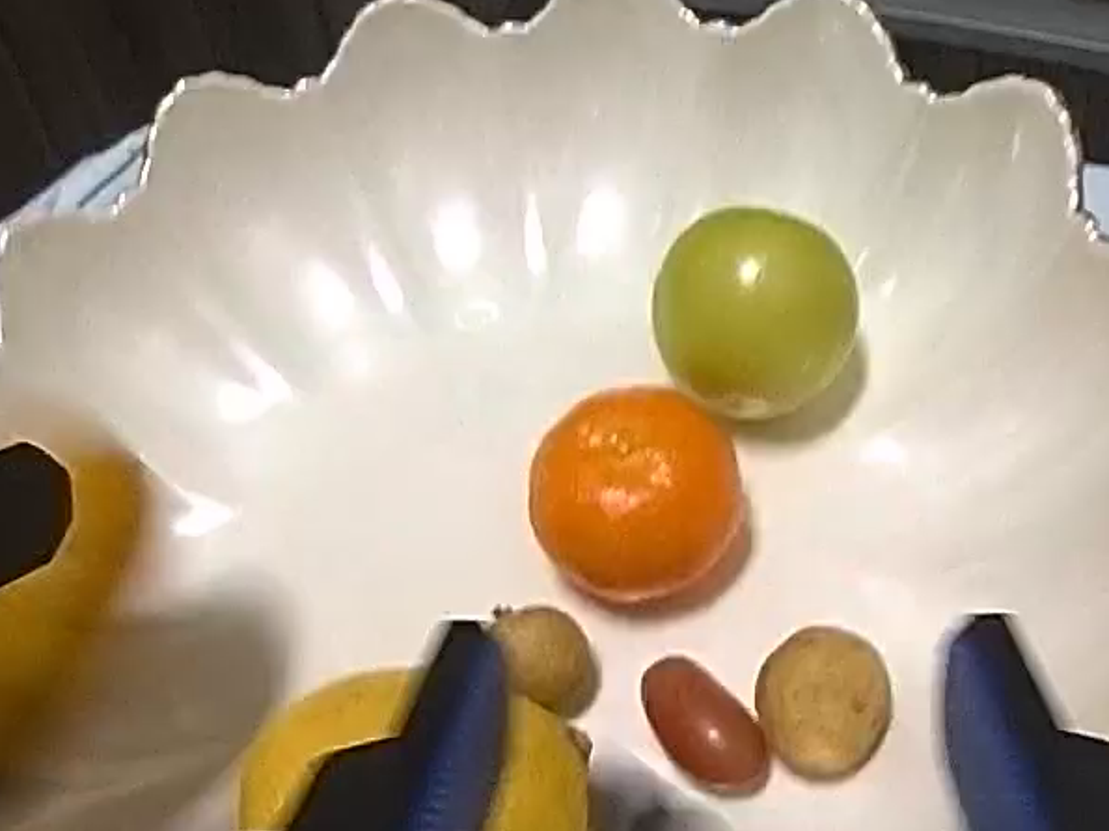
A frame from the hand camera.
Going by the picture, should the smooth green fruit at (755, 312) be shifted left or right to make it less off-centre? left
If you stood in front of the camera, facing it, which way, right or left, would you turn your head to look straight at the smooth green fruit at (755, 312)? left
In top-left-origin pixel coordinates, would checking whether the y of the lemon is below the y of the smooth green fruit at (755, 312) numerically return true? no
